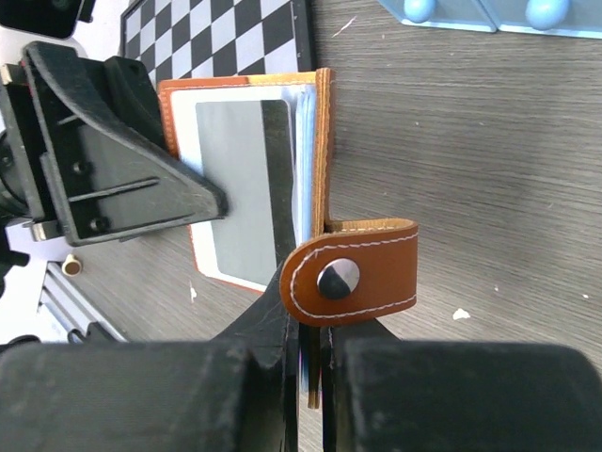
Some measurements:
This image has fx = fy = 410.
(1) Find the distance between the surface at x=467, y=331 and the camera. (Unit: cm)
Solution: approx. 24.2 cm
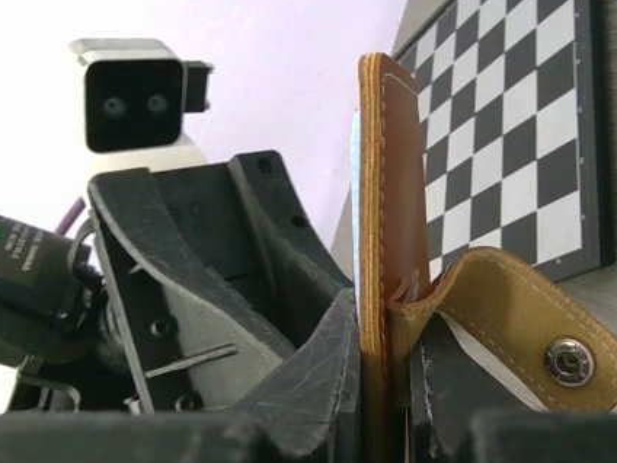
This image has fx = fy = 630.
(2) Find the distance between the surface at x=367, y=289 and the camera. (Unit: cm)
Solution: approx. 10.8 cm
